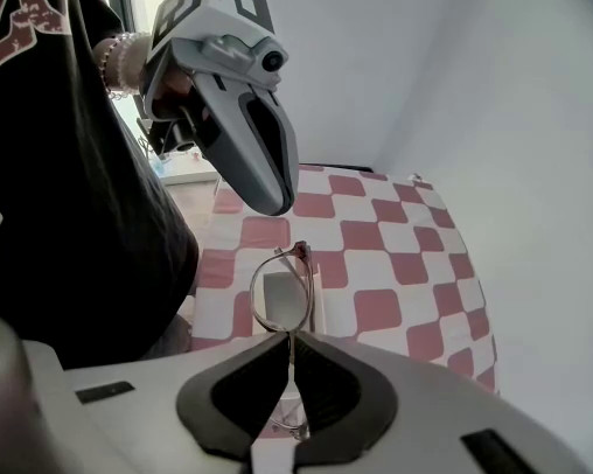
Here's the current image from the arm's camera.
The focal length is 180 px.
Point (330, 364): more than 10 cm from the lens or not? Write 1 for yes and 0 for no.
Answer:
0
Depth reading at point (333, 93) (cm)?
Answer:
95.5 cm.
How far is point (302, 137) from where the picture was taken (cm)?
Answer:
122.2 cm.
How far away from the viewer does point (209, 342) sit (cm)?
Answer:
20.2 cm.
Determine whether point (371, 213) is positioned farther from the camera than point (365, 150). Write 1 for yes and 0 for no.
Answer:
0
In this picture, how far from the camera is point (208, 382) (cm)?
Answer:
4.5 cm.
What distance is there between point (333, 93) and point (209, 342) (cm)?
Answer:
135.5 cm.
